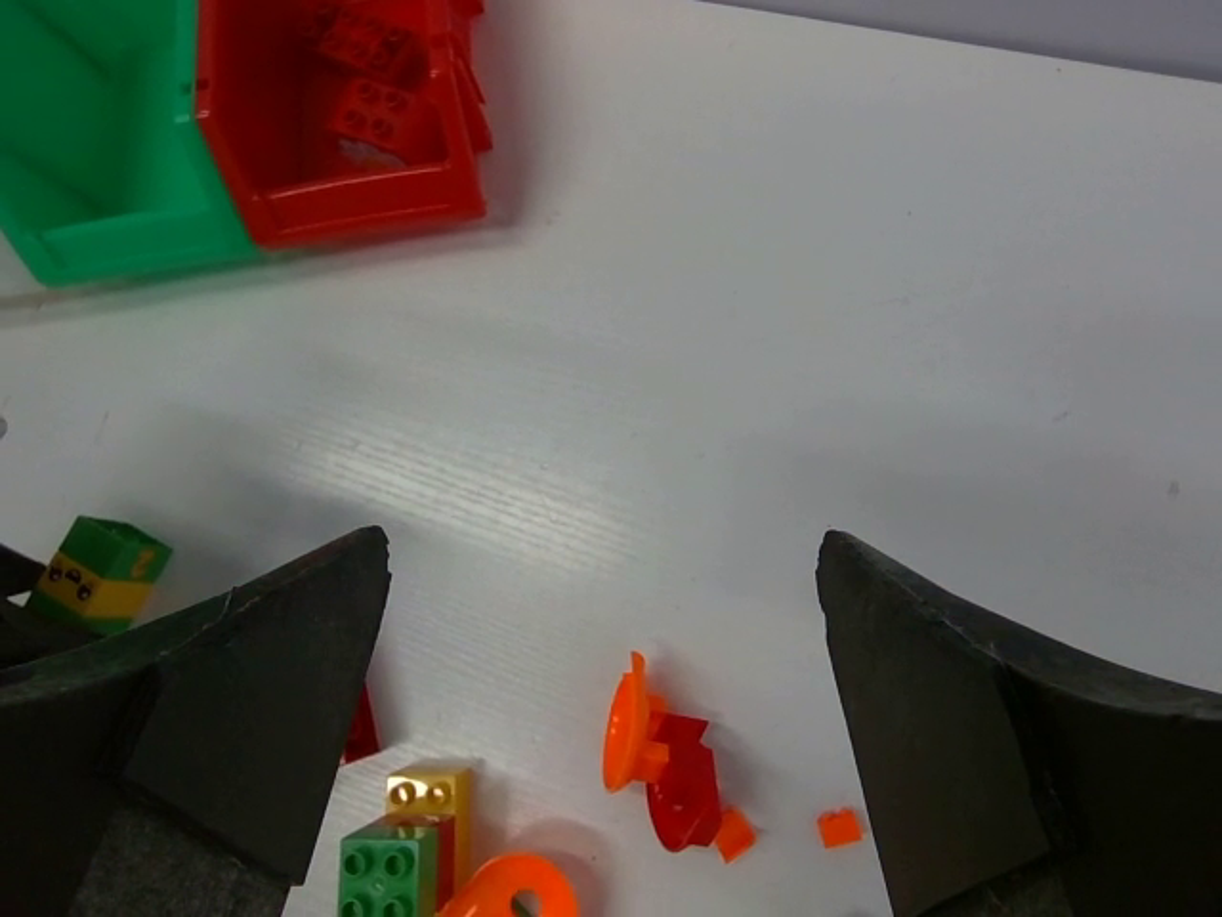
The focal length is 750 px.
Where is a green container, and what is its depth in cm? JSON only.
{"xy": [111, 190], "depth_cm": 42.7}
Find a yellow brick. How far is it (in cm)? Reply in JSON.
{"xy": [417, 791], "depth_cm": 32.0}
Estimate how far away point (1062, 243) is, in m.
0.355
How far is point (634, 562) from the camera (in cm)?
34.8
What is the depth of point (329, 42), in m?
0.410
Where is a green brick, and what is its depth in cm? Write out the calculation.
Position in the image: (388, 858)
Endpoints: (340, 866), (438, 866)
Apparent size = 438 − 340 = 98 px
True size ≈ 3.6 cm
Depth = focal length × true size / apparent size = 750 × 3.6 / 98 = 27.6 cm
